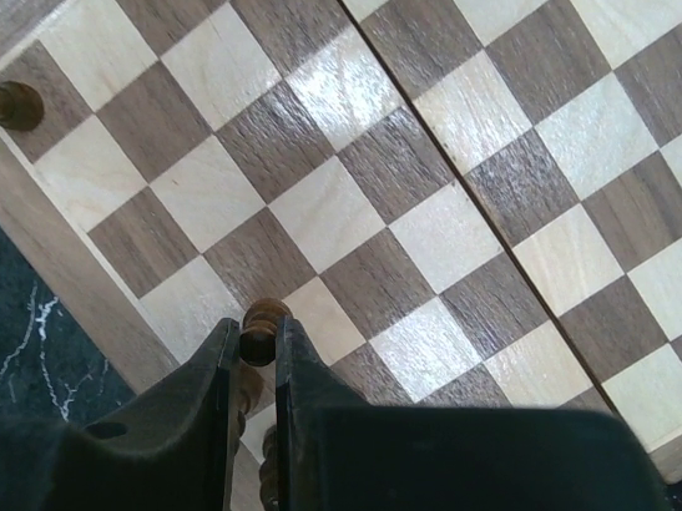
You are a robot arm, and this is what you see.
Point (139,28) has a depth from the camera of 7 inches.
The distance from the camera to point (309,120) comes out to 7 inches.
The distance from the camera to point (70,296) comes out to 8 inches.
